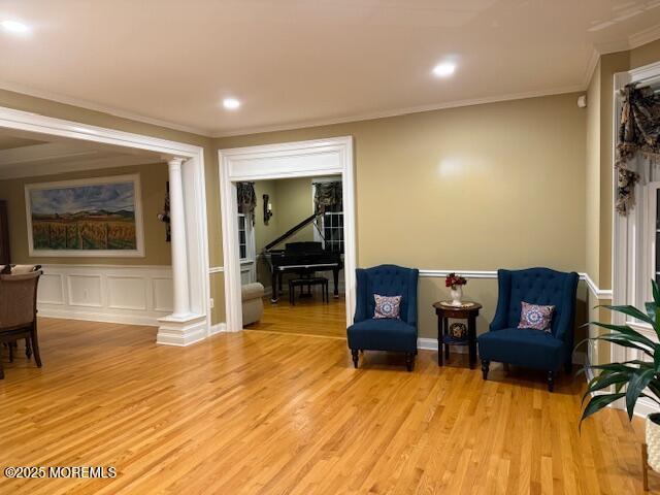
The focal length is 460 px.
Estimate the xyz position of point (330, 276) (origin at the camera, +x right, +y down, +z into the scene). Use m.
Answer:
(0.01, 0.60, 9.33)

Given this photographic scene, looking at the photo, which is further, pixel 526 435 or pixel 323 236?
pixel 323 236

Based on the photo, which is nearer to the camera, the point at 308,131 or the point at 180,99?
the point at 180,99

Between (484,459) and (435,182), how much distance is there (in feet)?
9.57

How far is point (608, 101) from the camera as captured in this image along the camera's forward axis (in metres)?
3.24

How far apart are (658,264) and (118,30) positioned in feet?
12.6

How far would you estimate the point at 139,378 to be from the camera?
4.29 m

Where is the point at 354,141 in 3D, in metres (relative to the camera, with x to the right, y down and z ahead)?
(0.28, -1.21, 5.20)

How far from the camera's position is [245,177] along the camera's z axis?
5844 mm

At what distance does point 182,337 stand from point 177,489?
3151mm

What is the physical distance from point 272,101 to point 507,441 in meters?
3.51

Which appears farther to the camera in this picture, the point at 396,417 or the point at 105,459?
the point at 396,417

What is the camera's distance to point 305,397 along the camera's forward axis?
3703 millimetres

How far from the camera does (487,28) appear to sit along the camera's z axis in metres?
2.88

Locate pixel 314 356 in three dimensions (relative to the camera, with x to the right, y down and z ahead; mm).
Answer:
(-171, 1163, 4867)

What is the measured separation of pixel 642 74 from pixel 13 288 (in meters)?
5.66

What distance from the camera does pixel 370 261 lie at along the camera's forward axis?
205 inches

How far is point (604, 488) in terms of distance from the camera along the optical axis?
2346 millimetres

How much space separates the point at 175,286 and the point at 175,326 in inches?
20.4

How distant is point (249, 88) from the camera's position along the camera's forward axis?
3992 millimetres

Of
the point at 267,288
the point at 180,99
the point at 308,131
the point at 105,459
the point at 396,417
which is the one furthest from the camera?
the point at 267,288

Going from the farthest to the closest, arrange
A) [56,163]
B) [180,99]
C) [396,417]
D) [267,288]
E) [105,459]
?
1. [267,288]
2. [56,163]
3. [180,99]
4. [396,417]
5. [105,459]

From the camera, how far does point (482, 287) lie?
15.4ft
